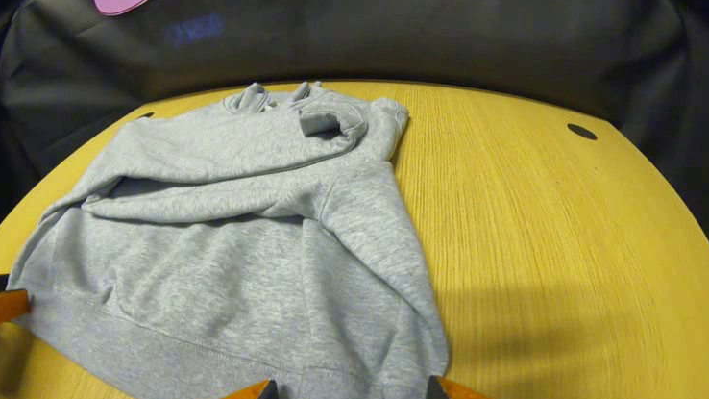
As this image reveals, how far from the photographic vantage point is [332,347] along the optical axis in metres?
0.134

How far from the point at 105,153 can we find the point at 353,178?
31.3cm

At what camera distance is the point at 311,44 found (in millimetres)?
518

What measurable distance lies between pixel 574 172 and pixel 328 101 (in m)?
0.326

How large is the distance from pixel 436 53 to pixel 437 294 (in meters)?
0.512

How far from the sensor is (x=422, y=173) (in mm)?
282

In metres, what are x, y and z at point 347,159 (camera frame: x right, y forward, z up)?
(-0.006, 0.264, 0.040)

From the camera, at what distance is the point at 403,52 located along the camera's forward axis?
1.683 ft

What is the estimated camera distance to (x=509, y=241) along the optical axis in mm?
209

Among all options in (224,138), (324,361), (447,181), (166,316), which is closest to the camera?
(324,361)

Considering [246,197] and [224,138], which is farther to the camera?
[224,138]

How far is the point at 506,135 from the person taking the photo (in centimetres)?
37.0

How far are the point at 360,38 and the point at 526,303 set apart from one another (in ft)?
1.776

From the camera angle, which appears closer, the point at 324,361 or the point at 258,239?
the point at 324,361

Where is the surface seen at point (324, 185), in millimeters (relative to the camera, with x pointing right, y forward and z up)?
(-22, 231, 13)

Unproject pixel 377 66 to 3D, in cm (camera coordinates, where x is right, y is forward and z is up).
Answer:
(4.3, 54.3, 29.2)

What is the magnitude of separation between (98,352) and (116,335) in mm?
22

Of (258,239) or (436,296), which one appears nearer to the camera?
(436,296)

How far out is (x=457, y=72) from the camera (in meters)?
0.527

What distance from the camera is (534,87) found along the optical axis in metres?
0.507

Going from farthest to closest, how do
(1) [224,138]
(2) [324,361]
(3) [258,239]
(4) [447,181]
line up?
(1) [224,138] > (4) [447,181] > (3) [258,239] > (2) [324,361]

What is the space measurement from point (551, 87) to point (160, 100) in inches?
34.06

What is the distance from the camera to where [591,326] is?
0.143 meters
